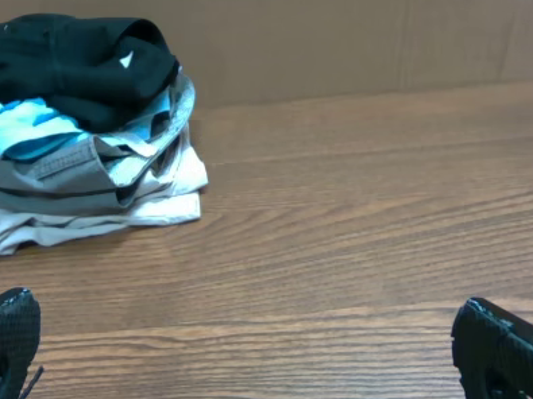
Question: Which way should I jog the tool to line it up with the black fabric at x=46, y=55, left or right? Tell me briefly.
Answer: From what I can see, left.

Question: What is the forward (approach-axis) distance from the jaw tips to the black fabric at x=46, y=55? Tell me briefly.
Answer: 338 mm along the approach axis.

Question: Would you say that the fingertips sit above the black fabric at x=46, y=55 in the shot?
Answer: No.

